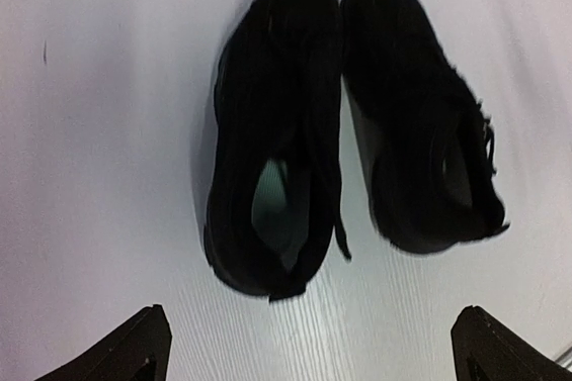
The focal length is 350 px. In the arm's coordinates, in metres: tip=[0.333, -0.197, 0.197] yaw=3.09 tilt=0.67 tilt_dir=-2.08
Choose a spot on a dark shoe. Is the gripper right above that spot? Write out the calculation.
Dark shoe: at (435, 200)
Going straight down, the gripper lands at: (251, 260)
Gap right in the picture ≈ 0.131 m
Gap up in the picture ≈ 0.038 m
Picture right, in the arm's axes = (cos(yaw), sin(yaw)) = (cos(3.09), sin(3.09)) = (-0.999, 0.052)
Picture up, in the arm's axes = (-sin(yaw), cos(yaw)) = (-0.052, -0.999)
Move = gap right * picture right + gap up * picture up = 0.131 * (-0.999, 0.052) + 0.038 * (-0.052, -0.999) = (-0.133, -0.031) m
Goal = tip + move = (0.333, -0.197) + (-0.133, -0.031) = (0.200, -0.228) m
Distance to move = sqrt((-0.133)^2 + (-0.031)^2) = 0.137 m
Lined up (within 0.02 m)? 0.137 >= 0.02, so no
